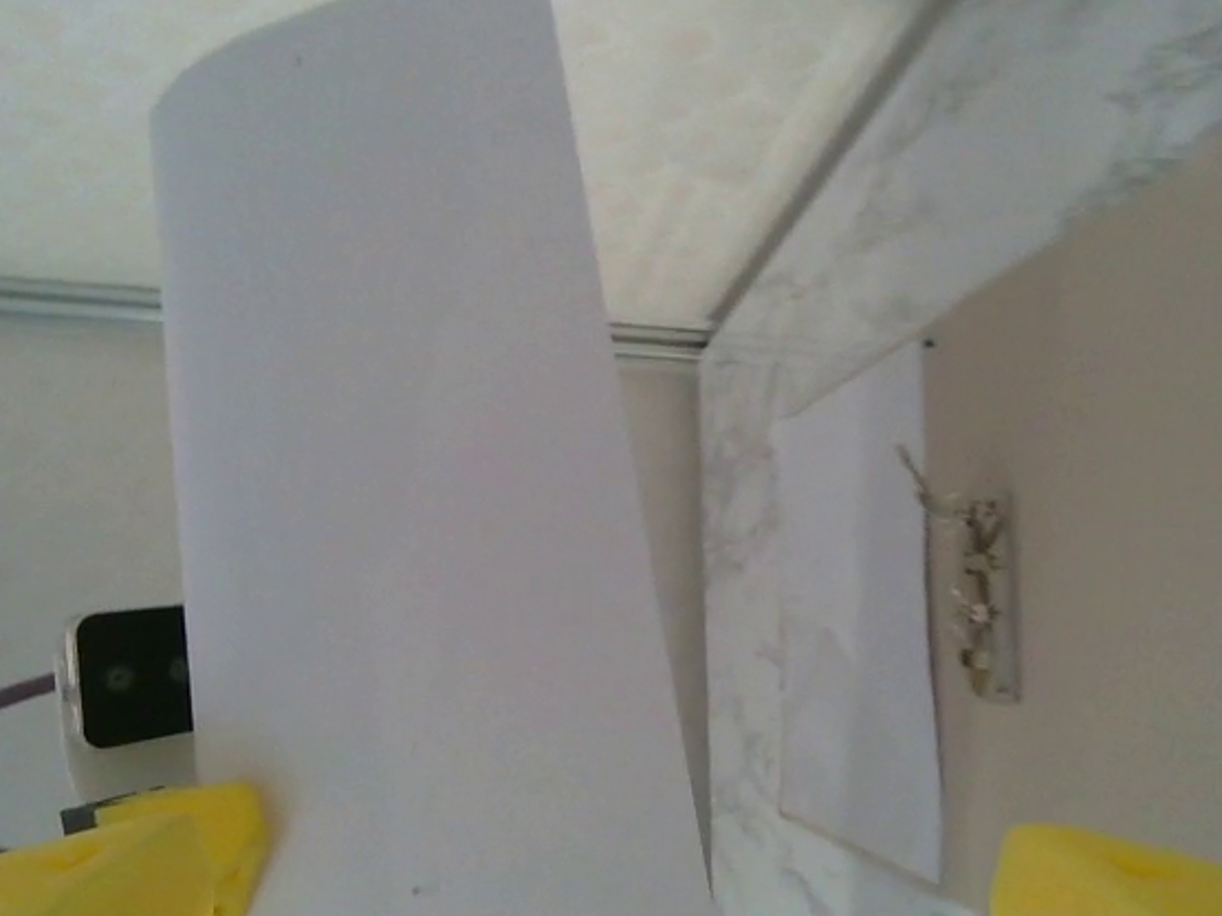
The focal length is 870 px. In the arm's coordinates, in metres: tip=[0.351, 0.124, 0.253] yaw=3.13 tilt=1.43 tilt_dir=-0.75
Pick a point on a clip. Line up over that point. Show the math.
Clip: at (978, 597)
Spot straight below the gripper: right of the image
Offset right in the image ≈ -0.277 m
Offset up in the image ≈ 0.100 m
Image right, in the arm's axes = (cos(yaw), sin(yaw)) = (cos(3.13), sin(3.13)) = (-1.000, 0.012)
Image up, in the arm's axes = (-sin(yaw), cos(yaw)) = (-0.012, -1.000)
Move = offset right * image right + offset up * image up = -0.277 * (-1.000, 0.012) + 0.100 * (-0.012, -1.000) = (0.276, -0.103) m
New position = tip + move = (0.351, 0.124) + (0.276, -0.103) = (0.627, 0.021) m
Distance to move = sqrt(0.276^2 + (-0.103)^2) = 0.295 m
Lined up before moving (within 0.02 m)? 0.295 >= 0.02, so no
